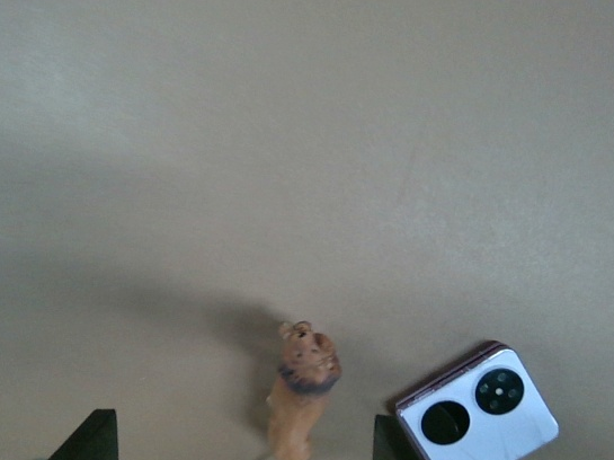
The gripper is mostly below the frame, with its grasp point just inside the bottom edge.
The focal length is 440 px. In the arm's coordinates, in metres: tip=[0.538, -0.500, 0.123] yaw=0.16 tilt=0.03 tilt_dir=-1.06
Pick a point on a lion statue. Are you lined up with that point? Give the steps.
Lion statue: at (299, 398)
Going straight down, the gripper lands at: (256, 346)
Gap right in the picture ~ 0.024 m
Gap up in the picture ~ -0.014 m
Picture right, in the arm's axes = (cos(yaw), sin(yaw)) = (cos(0.16), sin(0.16)) = (0.987, 0.159)
Picture up, in the arm's axes = (-sin(yaw), cos(yaw)) = (-0.159, 0.987)
Move = gap right * picture right + gap up * picture up = 0.024 * (0.987, 0.159) + (-0.014) * (-0.159, 0.987) = (0.026, -0.010) m
Goal = tip + move = (0.538, -0.500) + (0.026, -0.010) = (0.564, -0.510) m
Length of the move = sqrt(0.026**2 + (-0.010)**2) = 0.028 m
Lined up (within 0.02 m)? 0.028 >= 0.02, so no
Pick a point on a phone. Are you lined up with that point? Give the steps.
Phone: at (479, 409)
Going straight down, the gripper lands at: (256, 346)
Gap right in the picture ~ 0.144 m
Gap up in the picture ~ -0.042 m
Picture right, in the arm's axes = (cos(yaw), sin(yaw)) = (cos(0.16), sin(0.16)) = (0.987, 0.159)
Picture up, in the arm's axes = (-sin(yaw), cos(yaw)) = (-0.159, 0.987)
Move = gap right * picture right + gap up * picture up = 0.144 * (0.987, 0.159) + (-0.042) * (-0.159, 0.987) = (0.149, -0.019) m
Goal = tip + move = (0.538, -0.500) + (0.149, -0.019) = (0.687, -0.519) m
Length of the move = sqrt(0.149**2 + (-0.019)**2) = 0.150 m
Lined up (within 0.02 m)? 0.150 >= 0.02, so no
